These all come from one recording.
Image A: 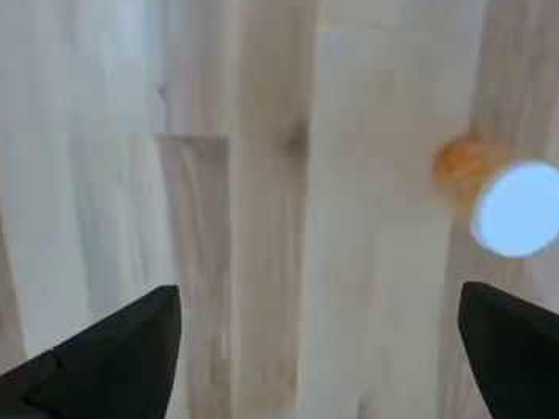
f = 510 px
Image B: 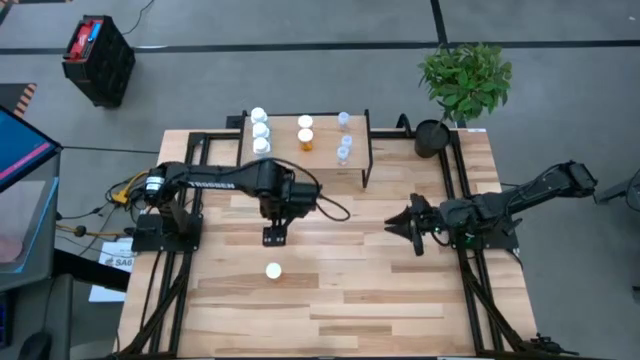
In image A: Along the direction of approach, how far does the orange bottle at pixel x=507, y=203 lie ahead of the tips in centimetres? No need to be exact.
11
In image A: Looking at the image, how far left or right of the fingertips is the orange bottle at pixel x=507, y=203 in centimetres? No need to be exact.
9 right
